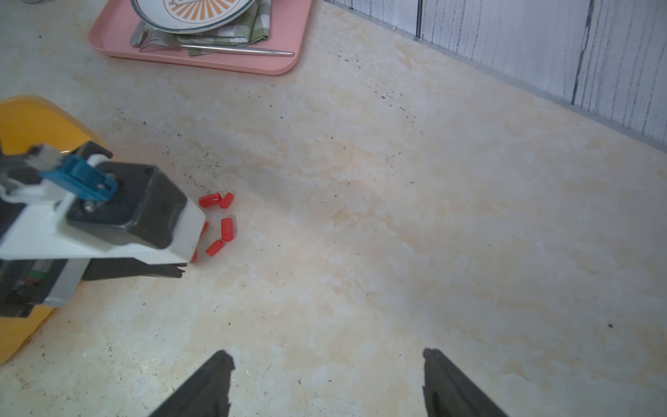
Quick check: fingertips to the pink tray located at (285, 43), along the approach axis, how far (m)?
0.344
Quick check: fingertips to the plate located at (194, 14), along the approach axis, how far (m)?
0.355
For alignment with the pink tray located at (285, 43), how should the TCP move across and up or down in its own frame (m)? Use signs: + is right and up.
[-0.068, 0.149]
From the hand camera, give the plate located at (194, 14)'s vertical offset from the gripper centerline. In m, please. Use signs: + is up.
0.184
